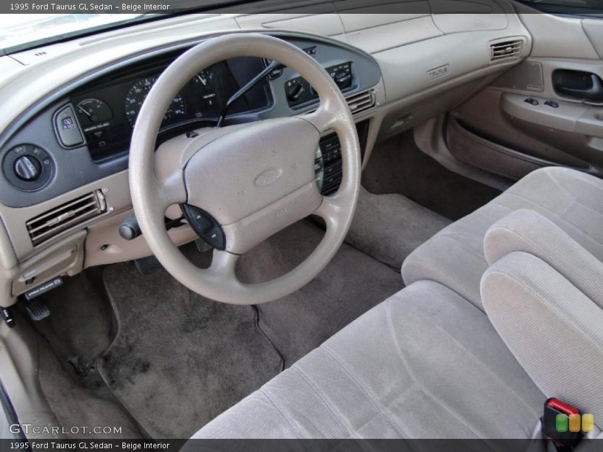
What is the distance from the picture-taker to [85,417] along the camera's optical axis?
1.59 meters

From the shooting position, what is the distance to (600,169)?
223 cm

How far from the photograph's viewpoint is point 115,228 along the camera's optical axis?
4.58 ft

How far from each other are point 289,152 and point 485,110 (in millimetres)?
1619

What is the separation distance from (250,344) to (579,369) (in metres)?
1.25

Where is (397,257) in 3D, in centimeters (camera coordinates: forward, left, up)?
(221, -39, -13)

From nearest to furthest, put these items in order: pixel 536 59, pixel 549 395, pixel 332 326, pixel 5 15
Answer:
1. pixel 549 395
2. pixel 5 15
3. pixel 332 326
4. pixel 536 59

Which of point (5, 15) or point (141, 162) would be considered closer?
point (141, 162)

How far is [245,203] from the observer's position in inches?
46.3

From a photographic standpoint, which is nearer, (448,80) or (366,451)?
(366,451)

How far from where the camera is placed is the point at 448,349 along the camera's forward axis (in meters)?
1.19

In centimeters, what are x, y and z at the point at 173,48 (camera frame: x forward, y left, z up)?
(137, 32, 45)

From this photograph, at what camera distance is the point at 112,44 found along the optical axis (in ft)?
4.63

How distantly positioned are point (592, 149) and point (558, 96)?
26 centimetres

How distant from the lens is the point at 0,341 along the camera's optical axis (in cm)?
150

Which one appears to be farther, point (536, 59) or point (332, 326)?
point (536, 59)

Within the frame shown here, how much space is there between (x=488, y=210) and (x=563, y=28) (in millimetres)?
1034

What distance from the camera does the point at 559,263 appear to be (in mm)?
979

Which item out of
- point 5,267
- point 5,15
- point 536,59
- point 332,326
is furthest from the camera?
point 536,59

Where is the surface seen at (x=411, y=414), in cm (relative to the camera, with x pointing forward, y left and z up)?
(107, -22, -37)

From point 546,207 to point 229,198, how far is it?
0.95 meters

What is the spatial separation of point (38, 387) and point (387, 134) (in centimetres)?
161

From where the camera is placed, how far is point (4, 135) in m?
1.12
